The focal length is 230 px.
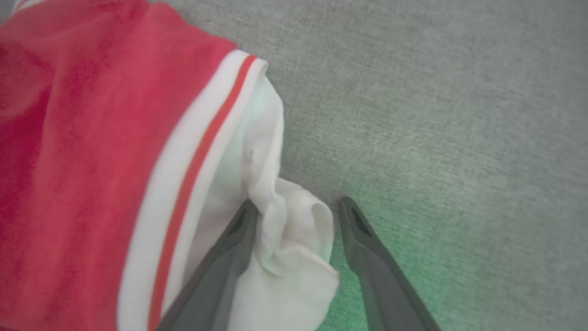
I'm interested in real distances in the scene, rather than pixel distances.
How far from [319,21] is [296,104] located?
0.042 metres

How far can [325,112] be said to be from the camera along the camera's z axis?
101mm

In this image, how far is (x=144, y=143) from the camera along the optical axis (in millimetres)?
88

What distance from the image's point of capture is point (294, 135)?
0.328 feet

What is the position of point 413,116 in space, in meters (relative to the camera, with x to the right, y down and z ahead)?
(0.054, -0.021, 0.100)

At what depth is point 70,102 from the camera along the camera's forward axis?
0.094 m

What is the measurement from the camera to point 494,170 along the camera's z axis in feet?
0.319

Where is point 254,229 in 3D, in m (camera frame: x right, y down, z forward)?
(-0.015, 0.025, 0.087)

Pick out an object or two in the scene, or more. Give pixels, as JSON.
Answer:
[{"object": "bunched white sleeve", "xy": [294, 248]}]

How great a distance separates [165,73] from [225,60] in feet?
0.082

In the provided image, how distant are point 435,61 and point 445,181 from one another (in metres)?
0.055

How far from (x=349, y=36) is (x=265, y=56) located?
4.0 centimetres

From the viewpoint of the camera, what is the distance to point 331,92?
3.99 inches

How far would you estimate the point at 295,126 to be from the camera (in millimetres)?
100

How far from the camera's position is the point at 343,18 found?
105 millimetres
